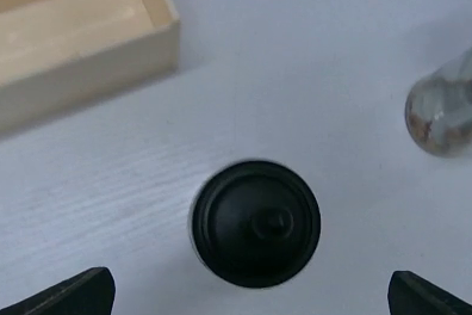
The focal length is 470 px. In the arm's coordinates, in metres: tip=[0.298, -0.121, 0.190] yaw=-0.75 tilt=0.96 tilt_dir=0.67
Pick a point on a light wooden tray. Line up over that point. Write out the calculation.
Light wooden tray: pixel (19, 26)
Where the gripper would land: (227, 272)
Offset right in the image ≈ -0.123 m
Offset up in the image ≈ 0.154 m
Image right, in the arm's axes = (cos(yaw), sin(yaw)) = (cos(-0.75), sin(-0.75)) = (0.732, -0.682)
Image up, in the arm's axes = (-sin(yaw), cos(yaw)) = (0.682, 0.732)
Move = offset right · image right + offset up · image up = -0.123 · (0.732, -0.682) + 0.154 · (0.682, 0.732) = (0.015, 0.197) m
New position = tip + move = (0.298, -0.121) + (0.015, 0.197) = (0.313, 0.076) m
Distance to move = √(0.015² + 0.197²) = 0.198 m
Already lined up (within 0.02 m)? 0.198 ≥ 0.02, so no
